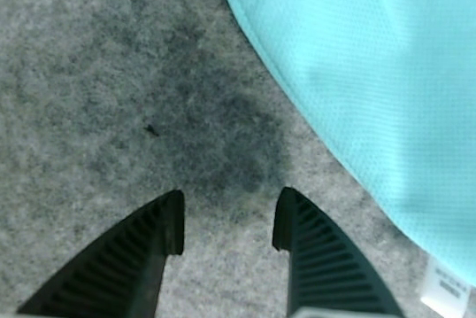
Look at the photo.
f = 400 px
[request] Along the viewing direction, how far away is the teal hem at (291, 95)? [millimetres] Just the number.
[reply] 136
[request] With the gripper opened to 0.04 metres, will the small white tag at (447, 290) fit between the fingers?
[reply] Yes
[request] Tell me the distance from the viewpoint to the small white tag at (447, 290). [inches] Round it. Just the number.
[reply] 5
